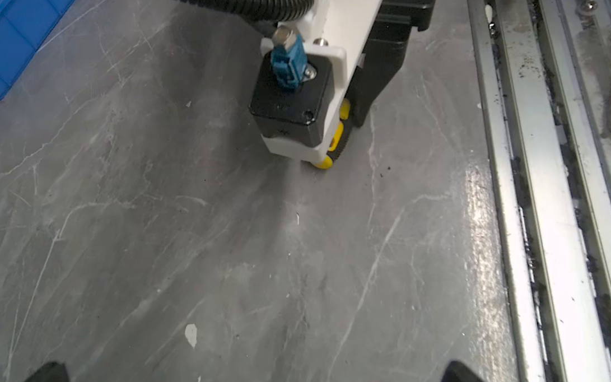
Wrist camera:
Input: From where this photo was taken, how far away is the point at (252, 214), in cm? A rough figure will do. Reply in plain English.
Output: The camera is separated from the point at (252, 214) by 28 cm.
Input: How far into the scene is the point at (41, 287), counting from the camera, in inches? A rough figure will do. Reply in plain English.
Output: The distance between the lens and the point at (41, 287) is 11 in.
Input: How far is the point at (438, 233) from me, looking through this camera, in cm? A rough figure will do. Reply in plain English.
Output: The depth of the point at (438, 233) is 26 cm.
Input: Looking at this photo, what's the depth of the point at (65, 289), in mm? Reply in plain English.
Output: The point at (65, 289) has a depth from the camera of 268 mm.
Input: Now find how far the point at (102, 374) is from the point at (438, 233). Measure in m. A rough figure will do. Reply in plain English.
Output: The distance separating the point at (438, 233) and the point at (102, 374) is roughly 0.24 m.
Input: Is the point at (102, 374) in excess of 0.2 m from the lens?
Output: Yes
